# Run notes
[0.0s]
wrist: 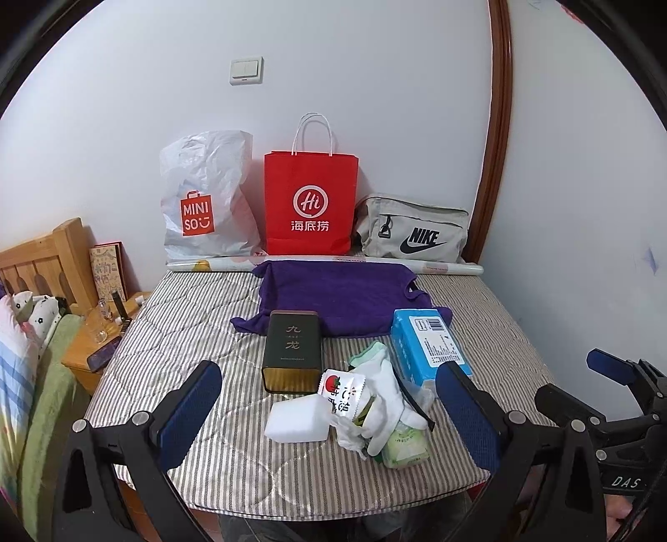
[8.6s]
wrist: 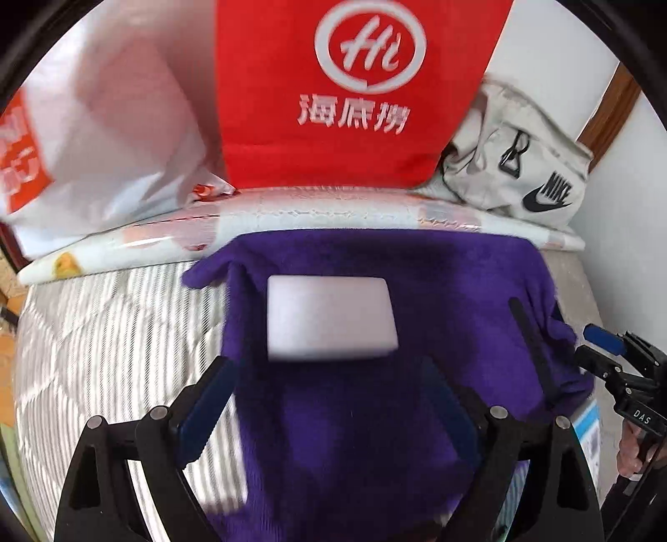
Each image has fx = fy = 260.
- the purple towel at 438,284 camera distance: 9 inches
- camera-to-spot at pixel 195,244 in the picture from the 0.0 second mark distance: 22 inches
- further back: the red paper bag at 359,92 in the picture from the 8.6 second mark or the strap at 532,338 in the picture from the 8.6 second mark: the strap
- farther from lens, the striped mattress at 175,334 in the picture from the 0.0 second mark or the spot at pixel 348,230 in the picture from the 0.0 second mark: the spot at pixel 348,230 in the picture from the 0.0 second mark
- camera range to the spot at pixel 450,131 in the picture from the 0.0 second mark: 25 inches
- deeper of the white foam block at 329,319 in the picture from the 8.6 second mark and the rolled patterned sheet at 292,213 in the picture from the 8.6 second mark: the rolled patterned sheet
